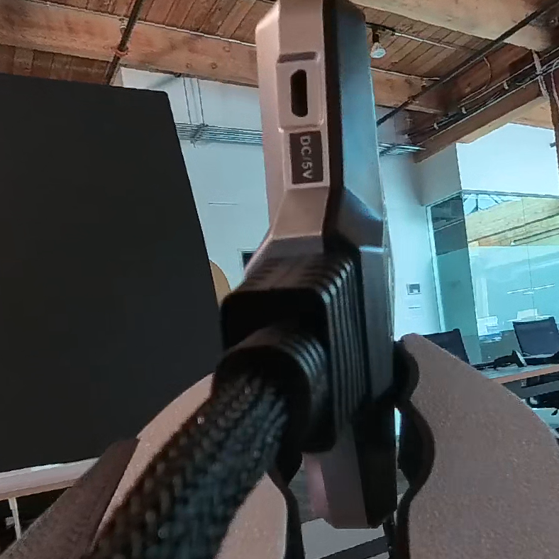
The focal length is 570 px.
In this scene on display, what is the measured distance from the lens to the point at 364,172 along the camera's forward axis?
100mm

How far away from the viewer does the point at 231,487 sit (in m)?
0.068

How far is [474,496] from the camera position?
0.075 metres

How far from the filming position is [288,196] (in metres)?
0.098

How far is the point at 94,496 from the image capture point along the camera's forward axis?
0.270ft

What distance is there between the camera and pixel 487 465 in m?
0.080

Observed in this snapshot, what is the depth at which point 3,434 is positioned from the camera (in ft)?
1.755

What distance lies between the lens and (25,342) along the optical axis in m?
0.580
